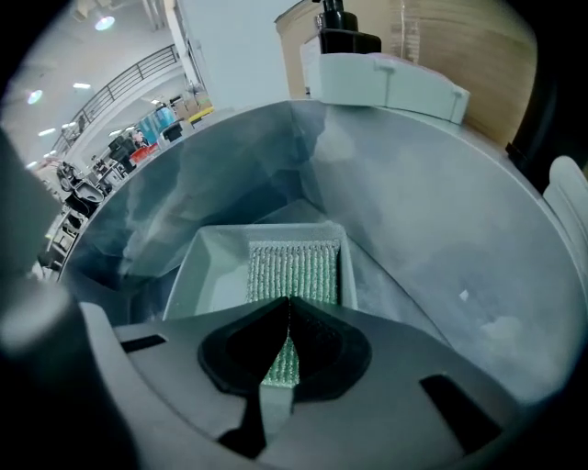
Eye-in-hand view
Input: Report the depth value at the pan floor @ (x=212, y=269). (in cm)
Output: 15.0 centimetres
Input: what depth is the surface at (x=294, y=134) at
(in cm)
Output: 13.3 centimetres
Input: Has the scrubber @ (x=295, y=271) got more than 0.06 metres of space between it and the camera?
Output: Yep
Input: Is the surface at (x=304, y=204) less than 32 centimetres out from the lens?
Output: Yep
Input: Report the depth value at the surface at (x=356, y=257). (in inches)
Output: 5.6 inches
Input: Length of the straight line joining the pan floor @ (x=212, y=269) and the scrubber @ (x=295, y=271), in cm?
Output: 10.3 centimetres
